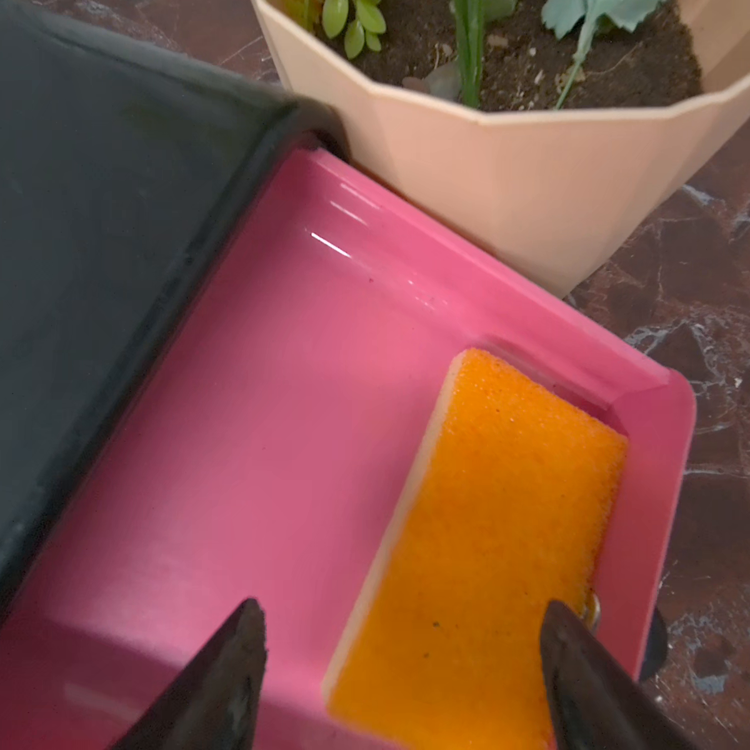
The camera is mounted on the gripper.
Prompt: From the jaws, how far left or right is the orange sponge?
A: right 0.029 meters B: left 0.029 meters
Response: A

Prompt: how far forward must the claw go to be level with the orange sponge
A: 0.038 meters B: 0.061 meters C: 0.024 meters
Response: A

